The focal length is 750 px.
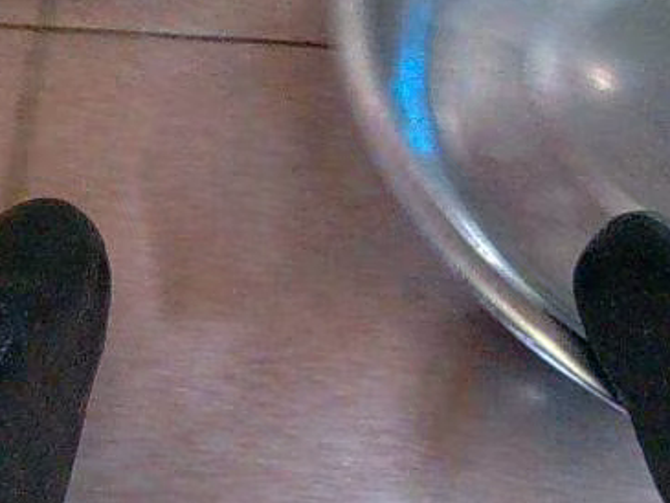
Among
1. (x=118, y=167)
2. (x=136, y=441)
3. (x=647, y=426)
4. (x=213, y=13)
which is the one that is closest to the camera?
(x=647, y=426)

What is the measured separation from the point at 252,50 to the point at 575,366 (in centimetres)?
8.9

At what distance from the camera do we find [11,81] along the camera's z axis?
139 mm

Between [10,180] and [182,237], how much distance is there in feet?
0.107

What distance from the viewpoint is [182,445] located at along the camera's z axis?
110 mm

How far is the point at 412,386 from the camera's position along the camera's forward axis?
122 millimetres

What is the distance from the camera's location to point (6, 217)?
0.297 feet

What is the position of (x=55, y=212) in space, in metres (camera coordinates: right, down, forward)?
(-0.035, -0.005, 0.091)

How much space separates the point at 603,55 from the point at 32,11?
120 millimetres

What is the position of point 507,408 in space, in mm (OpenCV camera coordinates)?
(28, 25, 123)

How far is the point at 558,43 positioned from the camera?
158 mm

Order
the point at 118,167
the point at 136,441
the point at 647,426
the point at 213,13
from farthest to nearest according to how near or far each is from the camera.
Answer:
the point at 213,13
the point at 118,167
the point at 136,441
the point at 647,426

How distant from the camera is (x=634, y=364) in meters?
0.090

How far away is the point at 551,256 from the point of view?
13.6 cm

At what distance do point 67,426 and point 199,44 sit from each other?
9.4 centimetres

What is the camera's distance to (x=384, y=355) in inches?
4.86

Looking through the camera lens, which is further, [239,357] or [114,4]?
[114,4]

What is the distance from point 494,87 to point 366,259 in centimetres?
4.9

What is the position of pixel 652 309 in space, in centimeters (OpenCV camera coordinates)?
(3.6, 0.6, 8.6)

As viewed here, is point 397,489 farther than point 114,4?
No

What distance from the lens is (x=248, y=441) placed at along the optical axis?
0.369 feet

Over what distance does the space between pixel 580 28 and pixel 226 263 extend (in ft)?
0.309

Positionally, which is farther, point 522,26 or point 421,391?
point 522,26
